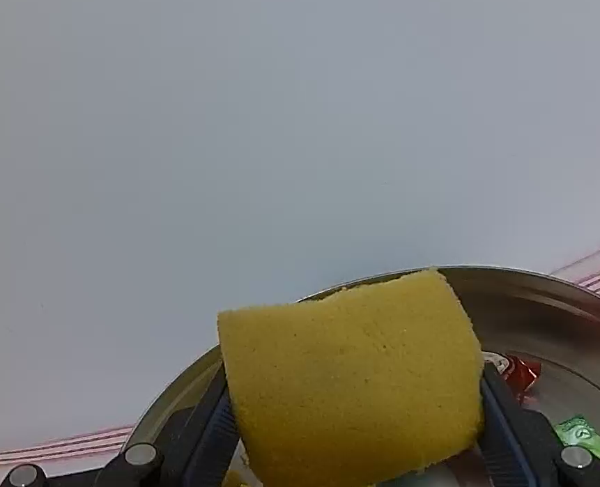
Depth to the spot at (371, 386), please. Roughly is fine. -> About 103 mm.
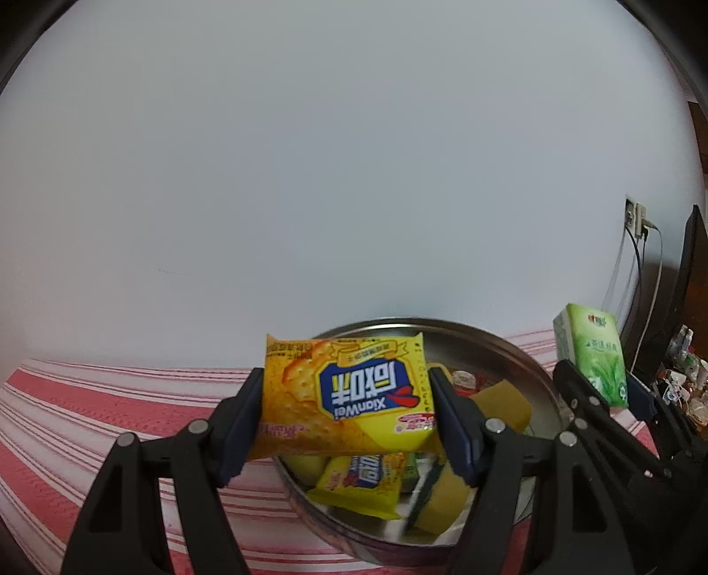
Depth to the spot at (310, 435), please. Roughly is fine. -> About 93 mm.
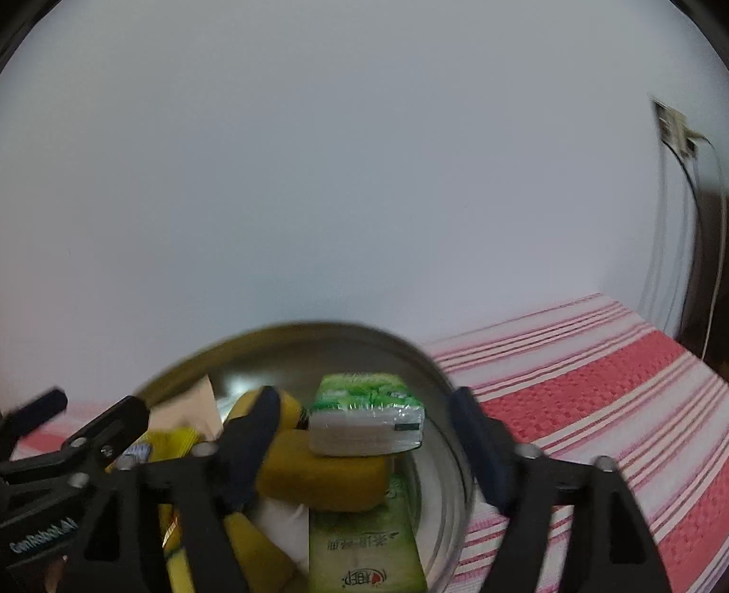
Depth to the spot at (188, 146), please. Roughly is fine. -> About 269 mm.
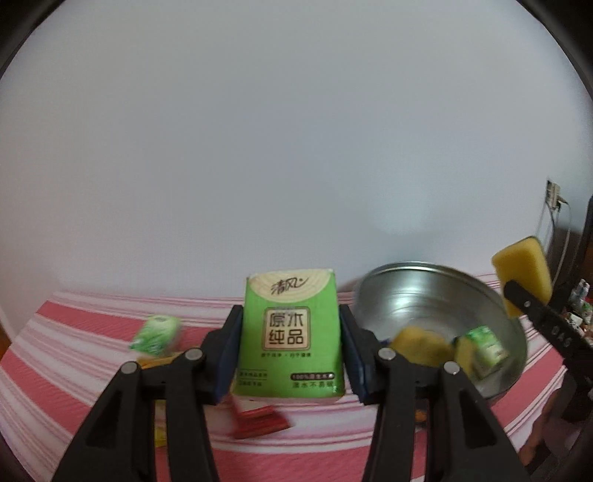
Depth to the spot at (188, 114), please. Roughly is fine. -> About 259 mm.
